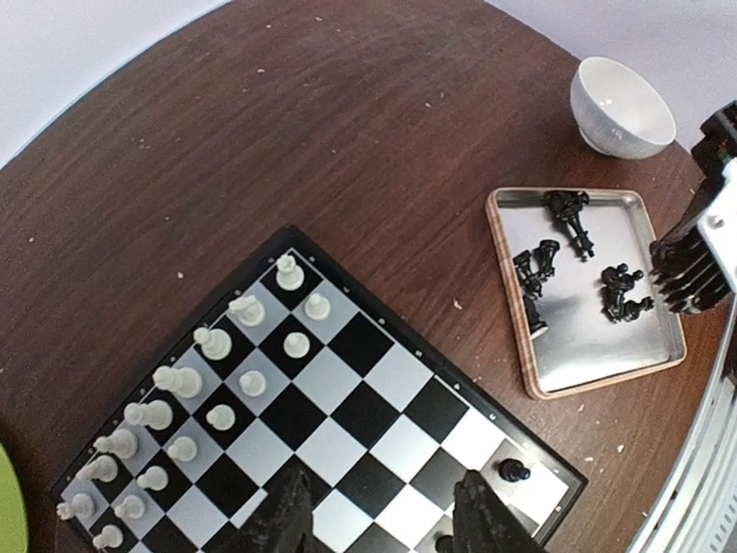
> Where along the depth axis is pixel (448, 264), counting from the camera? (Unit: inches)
I'd say 11.3 in.
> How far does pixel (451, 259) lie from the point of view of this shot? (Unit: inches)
Depth: 11.3 in.
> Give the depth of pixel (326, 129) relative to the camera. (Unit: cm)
I'd say 31.9 cm.
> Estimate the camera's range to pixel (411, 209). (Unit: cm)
The camera is 30.0 cm from pixel (411, 209).
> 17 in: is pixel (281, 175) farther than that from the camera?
No.
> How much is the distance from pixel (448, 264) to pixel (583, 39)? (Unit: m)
Somewhere around 0.405 m.
